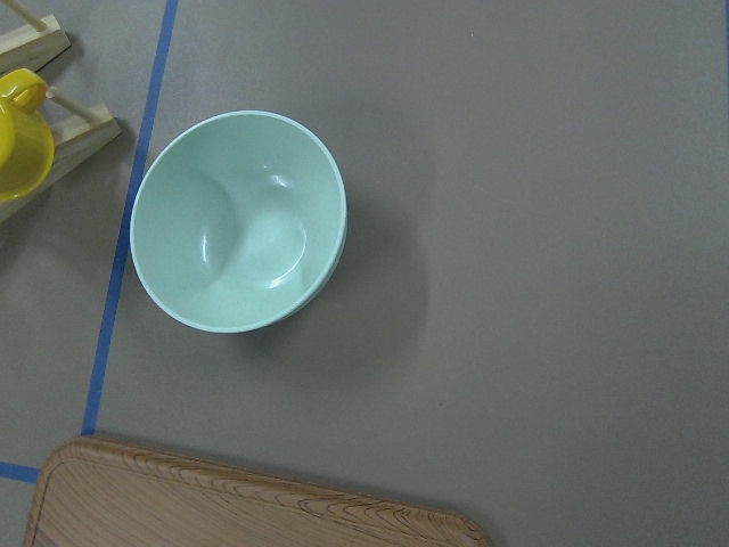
Depth estimate for point [631, 261], please. Give it in inches. Leave out the unit.
Answer: 12.3
what depth is point [671, 267] at
Give it in inches. Leave out the unit.
Answer: 12.1
How much is the distance from point [631, 261] to point [671, 267]? Give it in inches. Leave out the unit.
Answer: 0.9
Point [46, 227] is how far from the camera? Give it in inches. Leave out the unit.
Answer: 15.9
Work out which of point [409, 157] and point [605, 470] is closer to the camera.
Answer: point [605, 470]
